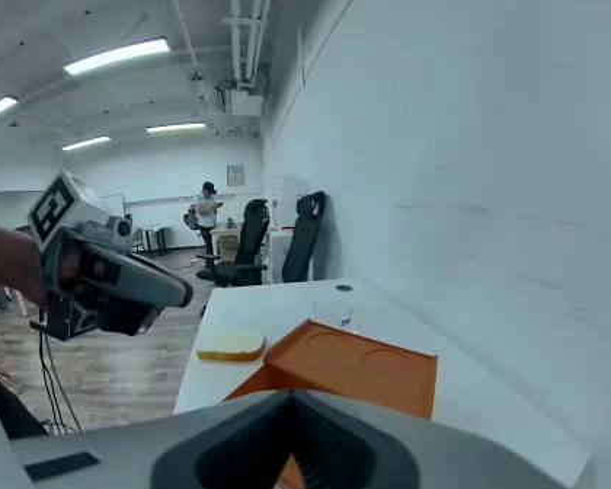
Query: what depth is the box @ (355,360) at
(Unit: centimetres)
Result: 30.5 centimetres.
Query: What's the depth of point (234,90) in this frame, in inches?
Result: 117.0 inches.
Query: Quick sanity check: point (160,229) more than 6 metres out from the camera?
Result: No.
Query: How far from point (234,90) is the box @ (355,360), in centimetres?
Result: 383.0 centimetres.
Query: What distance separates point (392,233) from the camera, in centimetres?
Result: 73.3 centimetres.
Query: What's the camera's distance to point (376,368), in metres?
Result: 0.283 metres.
